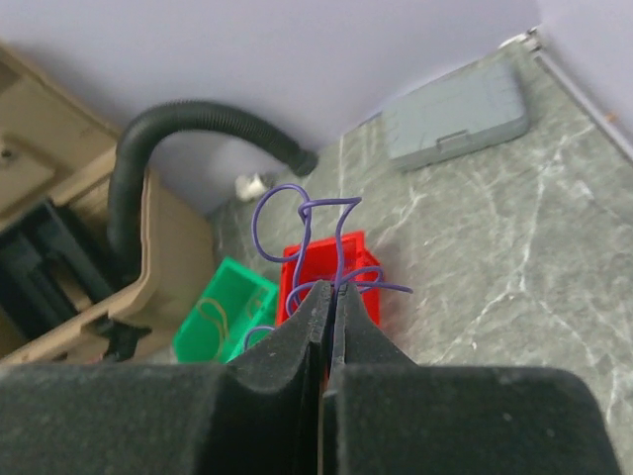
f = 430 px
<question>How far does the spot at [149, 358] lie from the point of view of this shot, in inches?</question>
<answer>Roughly 29.3 in</answer>
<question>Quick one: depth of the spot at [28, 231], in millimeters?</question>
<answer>Roughly 732 mm</answer>
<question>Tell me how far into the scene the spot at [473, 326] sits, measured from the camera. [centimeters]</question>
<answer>Roughly 49.9 cm</answer>
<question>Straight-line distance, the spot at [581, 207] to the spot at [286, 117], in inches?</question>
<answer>Roughly 18.4 in</answer>
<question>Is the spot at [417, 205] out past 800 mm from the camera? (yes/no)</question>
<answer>No</answer>
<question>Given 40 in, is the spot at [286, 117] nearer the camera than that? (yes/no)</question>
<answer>Yes</answer>
